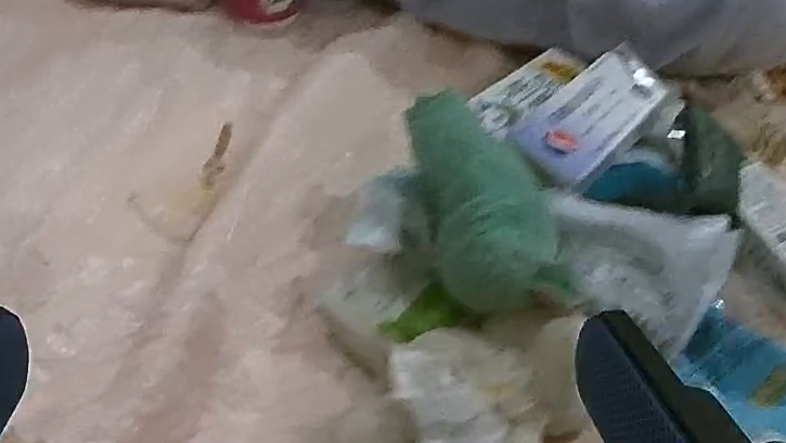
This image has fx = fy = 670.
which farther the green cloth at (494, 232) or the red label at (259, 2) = red label
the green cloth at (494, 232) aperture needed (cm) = 4.7
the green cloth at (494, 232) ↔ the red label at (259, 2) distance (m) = 0.296
